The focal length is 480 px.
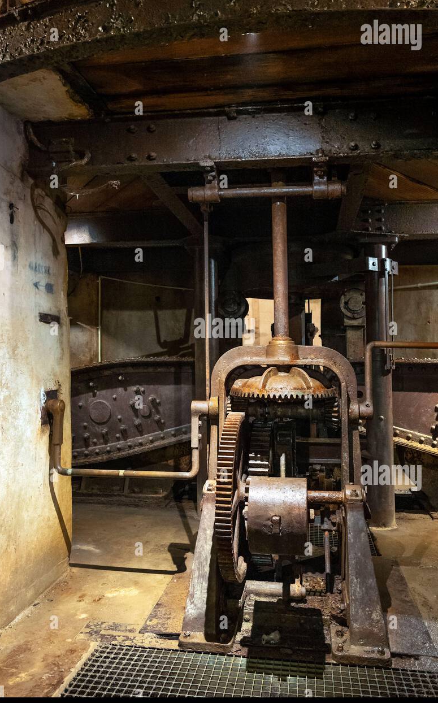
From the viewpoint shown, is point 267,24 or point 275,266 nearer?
point 267,24

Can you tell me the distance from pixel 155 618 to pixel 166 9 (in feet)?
10.3

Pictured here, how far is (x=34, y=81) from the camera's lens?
8.64 ft

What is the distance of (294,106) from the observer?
289 centimetres

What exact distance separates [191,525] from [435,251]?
384 cm

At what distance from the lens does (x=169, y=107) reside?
2.96 meters

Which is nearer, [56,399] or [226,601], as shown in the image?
[226,601]

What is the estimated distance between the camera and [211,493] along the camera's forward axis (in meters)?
2.78

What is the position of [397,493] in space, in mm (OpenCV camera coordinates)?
(1899, 1516, 5111)

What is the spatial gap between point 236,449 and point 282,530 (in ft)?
1.46

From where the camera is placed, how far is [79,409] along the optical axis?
527 centimetres

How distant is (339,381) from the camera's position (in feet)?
8.98

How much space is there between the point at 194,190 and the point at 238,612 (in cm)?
254

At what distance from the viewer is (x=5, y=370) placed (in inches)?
112

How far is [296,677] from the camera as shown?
2.24 m

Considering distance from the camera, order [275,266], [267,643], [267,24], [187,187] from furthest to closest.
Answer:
1. [187,187]
2. [275,266]
3. [267,643]
4. [267,24]

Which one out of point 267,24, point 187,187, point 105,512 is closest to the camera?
point 267,24

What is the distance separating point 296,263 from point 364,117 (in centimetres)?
194

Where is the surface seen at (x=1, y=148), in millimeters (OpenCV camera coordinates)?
(-1280, -1195, 2870)

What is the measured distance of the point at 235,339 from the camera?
5.46m

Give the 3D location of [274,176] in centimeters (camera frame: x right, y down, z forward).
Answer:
(36, -113, 311)

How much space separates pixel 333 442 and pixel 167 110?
262 centimetres

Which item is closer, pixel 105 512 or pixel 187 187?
pixel 187 187
